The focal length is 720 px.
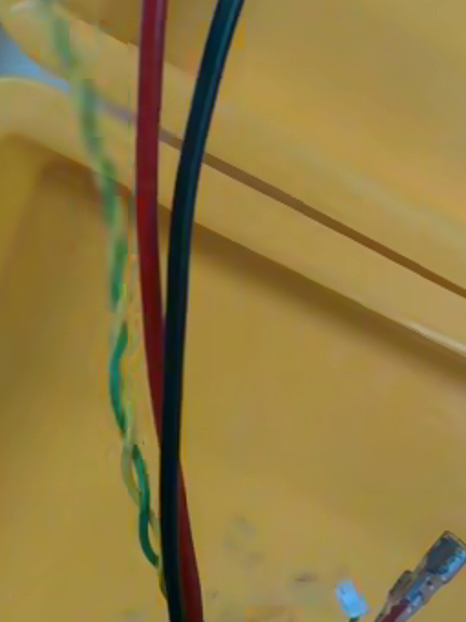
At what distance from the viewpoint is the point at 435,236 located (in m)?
0.206

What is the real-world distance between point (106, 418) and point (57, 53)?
0.138m

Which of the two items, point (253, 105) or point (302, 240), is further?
point (253, 105)

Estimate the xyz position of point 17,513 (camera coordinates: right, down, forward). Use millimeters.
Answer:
(-86, 81, 280)

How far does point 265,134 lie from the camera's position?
0.198m

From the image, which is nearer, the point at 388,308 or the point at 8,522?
the point at 388,308

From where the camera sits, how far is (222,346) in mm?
273

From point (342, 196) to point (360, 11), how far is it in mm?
88

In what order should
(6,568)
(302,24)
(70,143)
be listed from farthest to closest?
(6,568) > (302,24) > (70,143)

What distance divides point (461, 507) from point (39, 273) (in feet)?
0.627

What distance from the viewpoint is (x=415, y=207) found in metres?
0.205

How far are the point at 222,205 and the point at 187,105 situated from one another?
2.8cm

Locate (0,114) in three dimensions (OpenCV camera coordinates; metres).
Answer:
(-0.061, -0.051, 0.190)

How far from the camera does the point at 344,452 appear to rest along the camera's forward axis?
28.4 cm

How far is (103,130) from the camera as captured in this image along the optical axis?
19.3cm

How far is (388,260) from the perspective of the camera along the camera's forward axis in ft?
0.675

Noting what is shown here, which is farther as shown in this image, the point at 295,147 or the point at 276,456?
the point at 276,456

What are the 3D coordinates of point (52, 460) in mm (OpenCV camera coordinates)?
(-71, 59, 277)

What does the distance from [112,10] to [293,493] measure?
18.8 centimetres

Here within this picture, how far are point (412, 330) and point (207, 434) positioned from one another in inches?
3.98

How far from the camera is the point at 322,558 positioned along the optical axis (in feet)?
0.960

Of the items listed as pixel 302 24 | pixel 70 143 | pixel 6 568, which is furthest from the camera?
pixel 6 568

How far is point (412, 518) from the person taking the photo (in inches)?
11.49
